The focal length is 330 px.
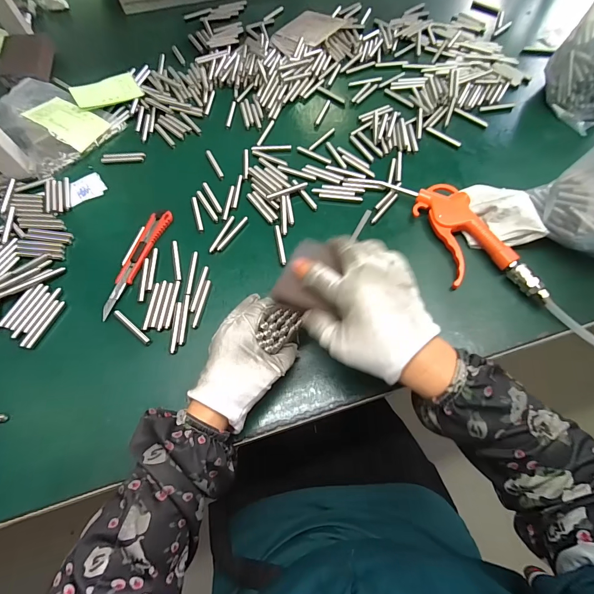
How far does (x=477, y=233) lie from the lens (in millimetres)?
390

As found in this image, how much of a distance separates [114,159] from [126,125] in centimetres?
7.7

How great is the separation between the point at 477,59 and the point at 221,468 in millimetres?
737

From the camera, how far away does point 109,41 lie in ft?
3.029

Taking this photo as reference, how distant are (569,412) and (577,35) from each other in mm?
1402

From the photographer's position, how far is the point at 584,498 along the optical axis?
0.230 meters

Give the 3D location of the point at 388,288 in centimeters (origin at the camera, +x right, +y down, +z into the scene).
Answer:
(7.6, -0.7, 26.8)

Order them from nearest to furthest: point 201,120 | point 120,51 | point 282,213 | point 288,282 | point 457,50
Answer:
1. point 288,282
2. point 282,213
3. point 201,120
4. point 457,50
5. point 120,51

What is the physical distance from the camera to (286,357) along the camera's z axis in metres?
0.320

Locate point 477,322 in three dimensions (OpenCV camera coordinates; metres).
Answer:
(0.203, 0.029, 0.363)

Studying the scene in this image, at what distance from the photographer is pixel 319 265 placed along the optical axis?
299 mm

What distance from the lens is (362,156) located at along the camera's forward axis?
47.6 cm

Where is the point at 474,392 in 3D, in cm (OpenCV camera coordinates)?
(13.5, 7.2, 24.5)

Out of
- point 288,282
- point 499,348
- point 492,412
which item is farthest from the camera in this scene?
point 499,348

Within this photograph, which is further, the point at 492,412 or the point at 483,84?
the point at 483,84

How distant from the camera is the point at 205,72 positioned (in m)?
0.581

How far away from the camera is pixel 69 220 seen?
461 millimetres

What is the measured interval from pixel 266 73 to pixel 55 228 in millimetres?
406

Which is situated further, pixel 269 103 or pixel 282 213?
pixel 269 103

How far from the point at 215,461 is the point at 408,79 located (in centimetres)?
63.5

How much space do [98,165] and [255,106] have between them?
0.841ft

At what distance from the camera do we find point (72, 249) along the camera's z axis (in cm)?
43.9

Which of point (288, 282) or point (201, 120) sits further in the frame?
point (201, 120)
